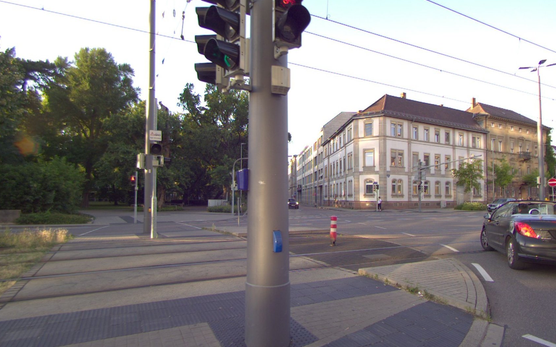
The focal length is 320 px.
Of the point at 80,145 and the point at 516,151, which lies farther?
the point at 516,151

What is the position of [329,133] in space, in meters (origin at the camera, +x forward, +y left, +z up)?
(57.93, -9.29, 6.78)

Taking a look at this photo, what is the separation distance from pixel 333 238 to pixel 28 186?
2082 cm

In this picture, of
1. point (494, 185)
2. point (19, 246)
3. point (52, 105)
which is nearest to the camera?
point (19, 246)

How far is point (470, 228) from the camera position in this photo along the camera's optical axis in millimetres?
13538

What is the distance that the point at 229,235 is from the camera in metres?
10.7

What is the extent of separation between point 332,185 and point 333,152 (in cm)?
582

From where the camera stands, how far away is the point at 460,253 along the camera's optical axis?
7643mm

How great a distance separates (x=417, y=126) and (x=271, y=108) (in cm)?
4791

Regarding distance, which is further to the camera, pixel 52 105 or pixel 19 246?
pixel 52 105

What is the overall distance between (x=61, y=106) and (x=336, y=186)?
41892mm

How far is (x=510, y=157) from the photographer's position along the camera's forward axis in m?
57.3

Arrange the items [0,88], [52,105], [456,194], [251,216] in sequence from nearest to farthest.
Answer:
1. [251,216]
2. [0,88]
3. [52,105]
4. [456,194]

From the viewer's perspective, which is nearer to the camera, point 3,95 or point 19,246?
point 19,246

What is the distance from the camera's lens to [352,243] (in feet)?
29.5

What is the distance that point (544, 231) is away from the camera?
571cm

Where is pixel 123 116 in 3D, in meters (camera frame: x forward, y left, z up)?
(38.66, 18.19, 6.49)

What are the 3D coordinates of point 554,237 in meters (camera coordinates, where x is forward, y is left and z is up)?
(5.64, -4.92, -1.10)

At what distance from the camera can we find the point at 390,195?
42.7 metres

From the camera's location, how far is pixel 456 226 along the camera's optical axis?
47.1ft

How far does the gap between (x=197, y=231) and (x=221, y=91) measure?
983 centimetres

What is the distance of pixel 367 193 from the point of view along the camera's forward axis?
42967 millimetres

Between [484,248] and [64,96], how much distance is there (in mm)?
48581
